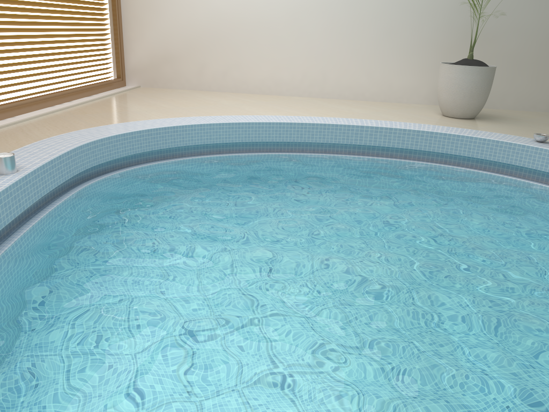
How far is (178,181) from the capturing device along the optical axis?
3.96m

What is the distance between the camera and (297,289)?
2401 millimetres

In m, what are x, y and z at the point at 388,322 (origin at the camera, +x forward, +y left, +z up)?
(2.17, -0.52, -0.53)

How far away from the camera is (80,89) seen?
20.0ft

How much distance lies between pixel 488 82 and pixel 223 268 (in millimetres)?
4614

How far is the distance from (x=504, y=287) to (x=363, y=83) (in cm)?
501

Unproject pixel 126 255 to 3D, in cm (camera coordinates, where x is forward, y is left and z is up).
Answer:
(267, 83, -28)

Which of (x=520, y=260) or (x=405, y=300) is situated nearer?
(x=405, y=300)

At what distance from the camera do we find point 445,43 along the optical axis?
6.68m

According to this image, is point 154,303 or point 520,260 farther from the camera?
point 520,260

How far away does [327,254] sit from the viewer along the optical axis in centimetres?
279

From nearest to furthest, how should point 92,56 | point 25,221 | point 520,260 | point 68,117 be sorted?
point 520,260, point 25,221, point 68,117, point 92,56

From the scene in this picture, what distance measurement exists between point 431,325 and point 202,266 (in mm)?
1203

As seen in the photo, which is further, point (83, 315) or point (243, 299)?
point (243, 299)

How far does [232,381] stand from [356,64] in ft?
19.6

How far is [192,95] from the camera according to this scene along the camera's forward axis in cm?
684

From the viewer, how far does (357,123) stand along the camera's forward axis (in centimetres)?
491

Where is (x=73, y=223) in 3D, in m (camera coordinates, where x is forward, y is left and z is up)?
(3.05, 1.29, -0.11)

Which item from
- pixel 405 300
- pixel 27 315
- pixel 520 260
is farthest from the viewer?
pixel 520 260

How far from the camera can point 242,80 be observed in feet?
23.6

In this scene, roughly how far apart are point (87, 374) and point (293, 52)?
6.02m

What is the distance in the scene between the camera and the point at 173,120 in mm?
4634

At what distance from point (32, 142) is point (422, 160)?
12.1 feet
